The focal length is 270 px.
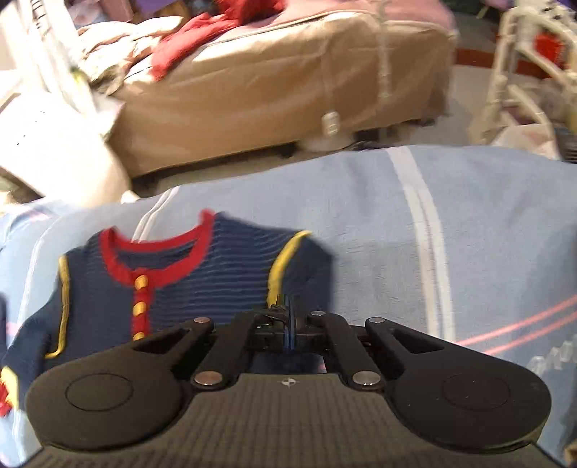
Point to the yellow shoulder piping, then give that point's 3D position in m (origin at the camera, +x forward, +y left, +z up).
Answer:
[280, 270], at (0.206, 0.009, -0.025)

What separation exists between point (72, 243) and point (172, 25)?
118.1cm

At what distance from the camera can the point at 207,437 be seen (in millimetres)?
37

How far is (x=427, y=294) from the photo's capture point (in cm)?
19.6

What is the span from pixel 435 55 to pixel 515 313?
0.827 m

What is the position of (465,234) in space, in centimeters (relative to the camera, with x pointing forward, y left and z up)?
(20.8, -15.7, 0.3)

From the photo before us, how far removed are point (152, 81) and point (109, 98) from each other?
0.229 m

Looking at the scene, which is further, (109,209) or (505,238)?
(109,209)

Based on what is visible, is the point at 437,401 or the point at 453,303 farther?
the point at 453,303

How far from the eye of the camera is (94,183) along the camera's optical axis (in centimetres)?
79.3

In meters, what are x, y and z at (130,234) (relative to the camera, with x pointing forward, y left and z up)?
(0.301, 0.207, 0.003)

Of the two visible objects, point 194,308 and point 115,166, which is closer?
point 194,308

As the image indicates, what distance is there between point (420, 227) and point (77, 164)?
1.034m

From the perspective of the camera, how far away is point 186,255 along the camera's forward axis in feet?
0.806

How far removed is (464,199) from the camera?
0.223m

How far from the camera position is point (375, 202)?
25.1 cm

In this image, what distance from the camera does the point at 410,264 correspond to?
0.694 ft

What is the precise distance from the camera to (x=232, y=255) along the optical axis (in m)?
0.236
